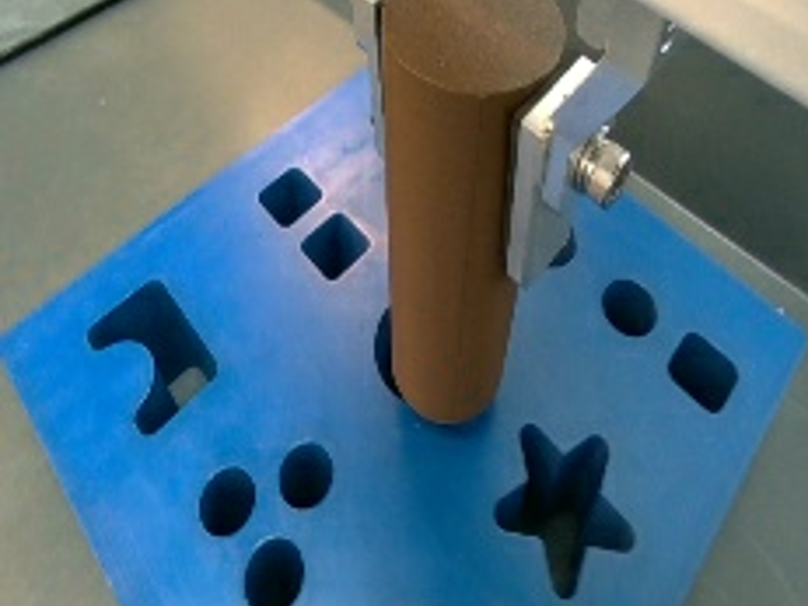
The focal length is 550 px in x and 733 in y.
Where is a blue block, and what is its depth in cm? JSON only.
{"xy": [278, 537], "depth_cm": 17.4}
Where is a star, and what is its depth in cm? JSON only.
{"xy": [564, 506], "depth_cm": 22.5}
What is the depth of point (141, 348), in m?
0.21
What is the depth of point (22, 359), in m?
0.20
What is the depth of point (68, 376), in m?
0.20
